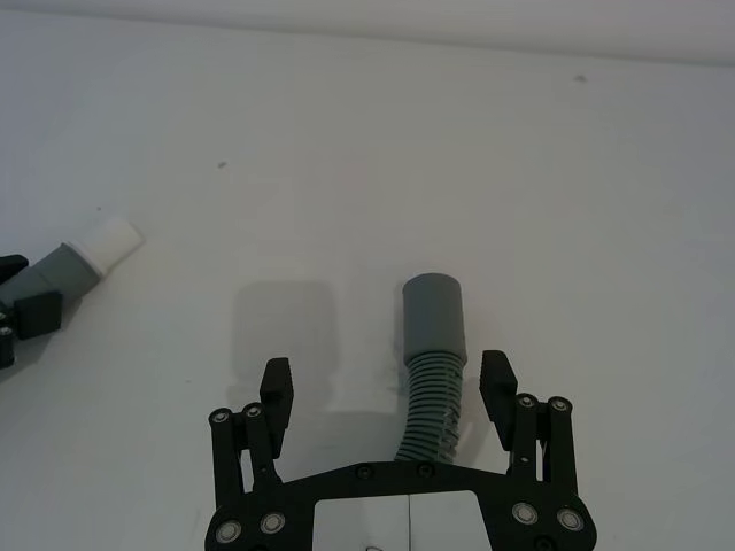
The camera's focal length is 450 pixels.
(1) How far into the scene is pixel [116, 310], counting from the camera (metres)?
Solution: Estimated at 0.245 m.
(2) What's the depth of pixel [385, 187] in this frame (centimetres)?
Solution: That's 29.6 cm.
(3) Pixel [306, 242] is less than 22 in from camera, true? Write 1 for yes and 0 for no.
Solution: 1
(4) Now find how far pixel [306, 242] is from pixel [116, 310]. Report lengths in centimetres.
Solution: I'd say 11.0 cm.
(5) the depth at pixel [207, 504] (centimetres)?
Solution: 18.9 cm, roughly.
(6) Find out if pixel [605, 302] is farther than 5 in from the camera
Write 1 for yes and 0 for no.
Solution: 1
